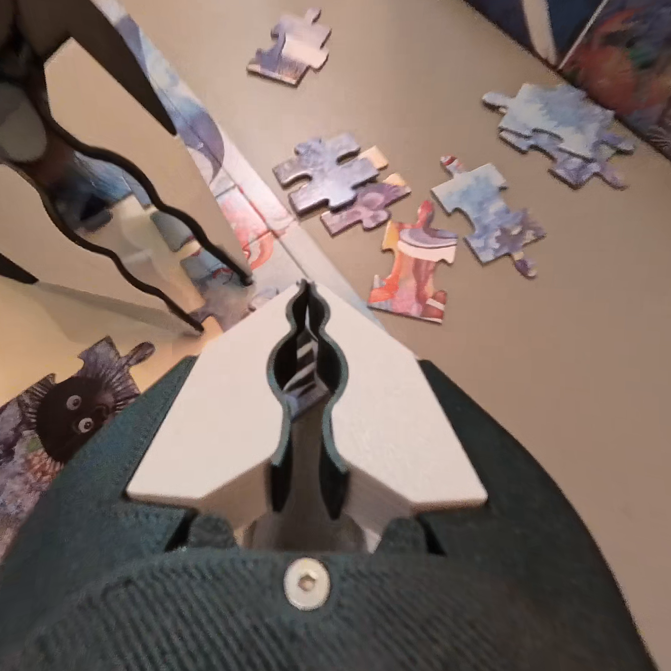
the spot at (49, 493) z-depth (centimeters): 6
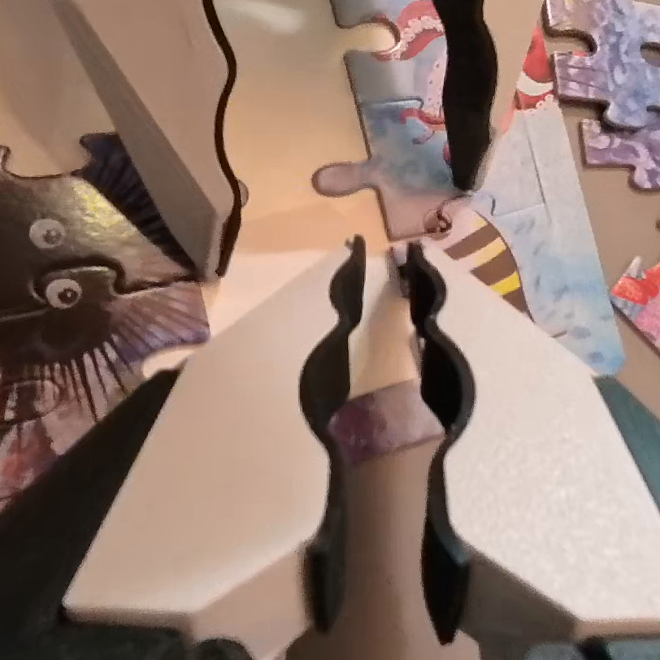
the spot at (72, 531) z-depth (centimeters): 8
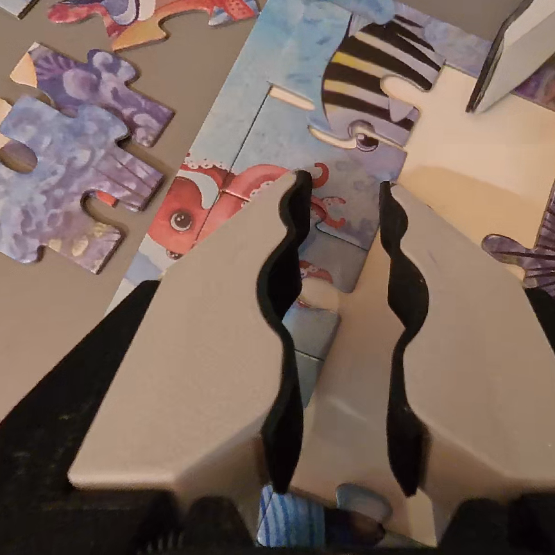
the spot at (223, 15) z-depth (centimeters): 16
